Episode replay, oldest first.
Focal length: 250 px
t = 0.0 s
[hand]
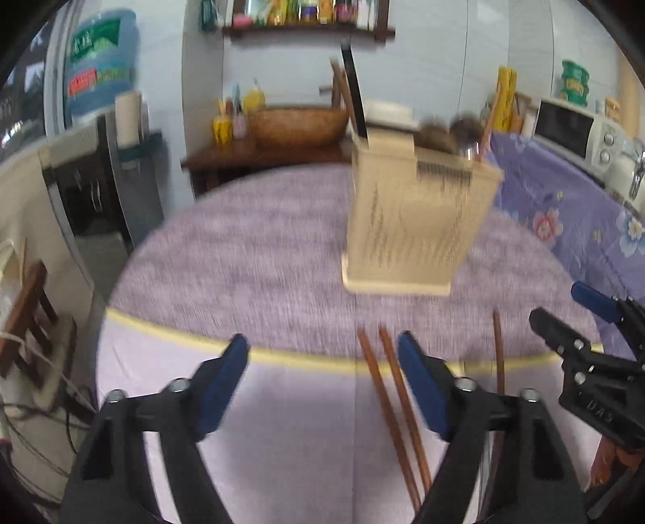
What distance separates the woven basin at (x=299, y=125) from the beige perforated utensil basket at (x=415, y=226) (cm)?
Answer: Roughly 64.5 centimetres.
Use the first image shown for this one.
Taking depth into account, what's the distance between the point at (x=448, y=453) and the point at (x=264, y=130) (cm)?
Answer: Roughly 86.9 centimetres.
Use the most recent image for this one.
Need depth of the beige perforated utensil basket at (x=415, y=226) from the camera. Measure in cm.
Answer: Roughly 21.1 centimetres.
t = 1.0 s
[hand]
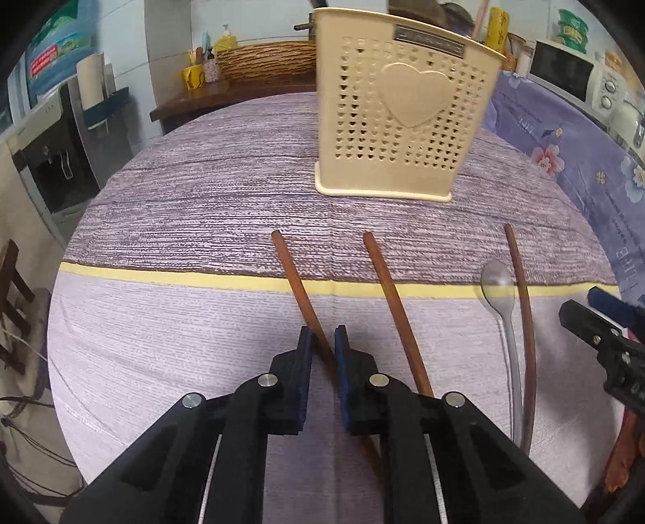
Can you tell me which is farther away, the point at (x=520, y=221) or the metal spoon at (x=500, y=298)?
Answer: The point at (x=520, y=221).
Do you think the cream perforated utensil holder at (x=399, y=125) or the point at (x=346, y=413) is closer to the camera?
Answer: The point at (x=346, y=413).
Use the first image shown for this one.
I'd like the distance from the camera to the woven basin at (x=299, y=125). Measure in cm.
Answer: Roughly 67.9 centimetres.
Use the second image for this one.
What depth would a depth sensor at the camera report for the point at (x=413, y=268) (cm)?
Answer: Roughly 16.2 centimetres.
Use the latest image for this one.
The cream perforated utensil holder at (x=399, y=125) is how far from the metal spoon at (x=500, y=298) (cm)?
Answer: Roughly 14.4 centimetres.
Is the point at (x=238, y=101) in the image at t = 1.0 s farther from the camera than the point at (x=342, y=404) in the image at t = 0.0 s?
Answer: Yep.
